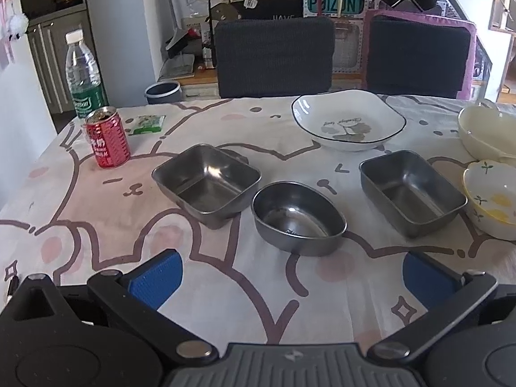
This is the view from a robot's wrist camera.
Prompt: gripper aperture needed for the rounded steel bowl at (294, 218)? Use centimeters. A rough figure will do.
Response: About 12 centimeters.

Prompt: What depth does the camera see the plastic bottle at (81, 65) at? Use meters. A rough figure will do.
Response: About 0.49 meters.

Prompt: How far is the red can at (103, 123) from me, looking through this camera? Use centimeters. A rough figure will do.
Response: About 49 centimeters.

